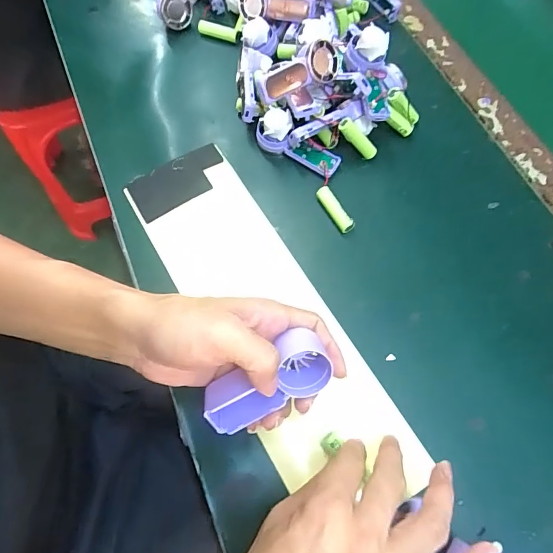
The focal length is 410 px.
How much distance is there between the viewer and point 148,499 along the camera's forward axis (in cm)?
43.2

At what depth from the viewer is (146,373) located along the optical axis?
284 millimetres

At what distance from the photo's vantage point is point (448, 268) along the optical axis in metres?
0.383

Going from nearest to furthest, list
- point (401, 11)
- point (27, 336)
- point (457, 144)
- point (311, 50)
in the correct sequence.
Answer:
point (27, 336) → point (311, 50) → point (457, 144) → point (401, 11)

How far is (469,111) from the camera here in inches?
17.77

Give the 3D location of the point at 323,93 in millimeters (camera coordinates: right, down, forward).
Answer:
(49, -189, 421)

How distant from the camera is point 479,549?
242 mm

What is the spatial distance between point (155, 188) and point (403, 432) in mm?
327

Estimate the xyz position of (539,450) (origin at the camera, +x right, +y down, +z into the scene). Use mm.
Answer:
(211, 139, 325)

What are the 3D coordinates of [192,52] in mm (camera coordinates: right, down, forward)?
(-107, -286, 519)

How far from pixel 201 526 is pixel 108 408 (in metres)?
0.159

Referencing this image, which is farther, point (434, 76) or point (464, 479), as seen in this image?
point (434, 76)

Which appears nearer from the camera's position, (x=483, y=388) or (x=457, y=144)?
(x=483, y=388)

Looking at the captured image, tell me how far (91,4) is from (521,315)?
0.652 meters

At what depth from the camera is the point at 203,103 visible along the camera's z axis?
0.473 m

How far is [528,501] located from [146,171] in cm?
45.3

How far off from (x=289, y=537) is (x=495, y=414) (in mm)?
206

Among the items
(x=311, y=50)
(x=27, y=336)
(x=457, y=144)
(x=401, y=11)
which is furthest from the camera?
(x=401, y=11)

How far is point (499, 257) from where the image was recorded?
0.384 meters

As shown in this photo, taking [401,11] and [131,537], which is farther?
[401,11]

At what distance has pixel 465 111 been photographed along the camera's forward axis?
1.483ft

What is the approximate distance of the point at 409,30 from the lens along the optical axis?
0.499 m

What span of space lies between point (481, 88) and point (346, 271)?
27.2cm
